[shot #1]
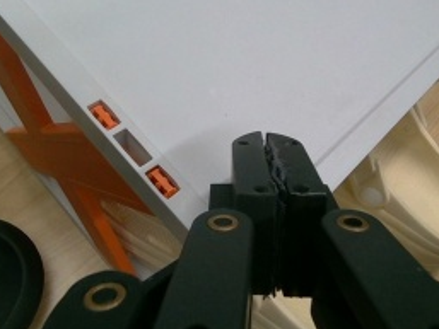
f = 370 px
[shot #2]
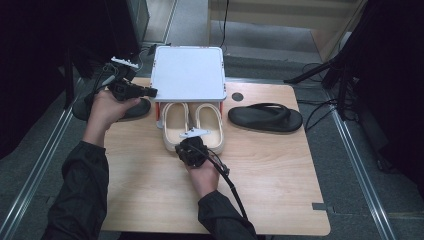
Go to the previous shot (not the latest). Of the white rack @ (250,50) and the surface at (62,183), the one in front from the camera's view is the white rack @ (250,50).
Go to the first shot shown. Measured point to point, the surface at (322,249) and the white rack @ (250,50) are 3.4 in apart.
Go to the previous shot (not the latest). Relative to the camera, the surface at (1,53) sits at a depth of 5.8 in.
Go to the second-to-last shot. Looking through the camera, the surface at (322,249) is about 2.9 in away.
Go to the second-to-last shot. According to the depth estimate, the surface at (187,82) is 4.8 in from the camera.
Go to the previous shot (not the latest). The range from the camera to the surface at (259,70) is 5.2 in.
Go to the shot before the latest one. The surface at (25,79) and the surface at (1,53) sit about 0.5 in from each other.
